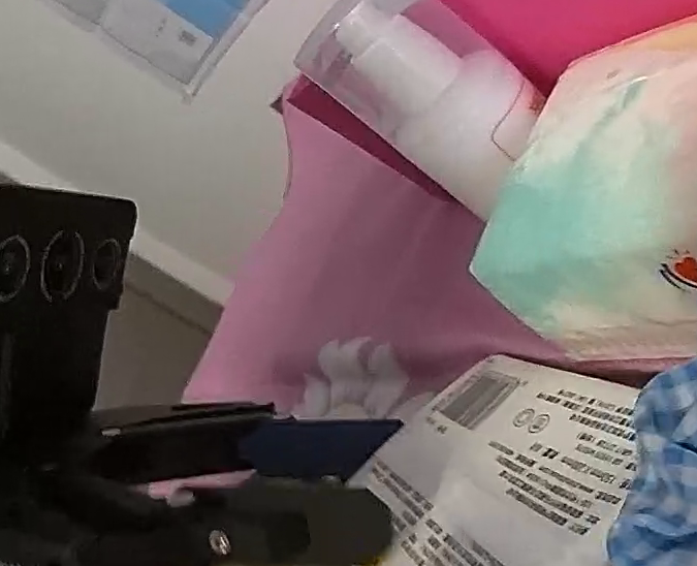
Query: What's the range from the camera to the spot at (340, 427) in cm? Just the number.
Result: 19.8
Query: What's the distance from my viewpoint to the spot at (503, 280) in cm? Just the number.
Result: 15.2
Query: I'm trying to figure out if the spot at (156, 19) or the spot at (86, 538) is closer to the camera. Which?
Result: spot at (86, 538)
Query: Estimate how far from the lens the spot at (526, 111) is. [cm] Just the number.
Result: 18.3
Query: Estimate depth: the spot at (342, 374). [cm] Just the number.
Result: 29.6
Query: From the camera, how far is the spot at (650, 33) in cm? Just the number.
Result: 15.2
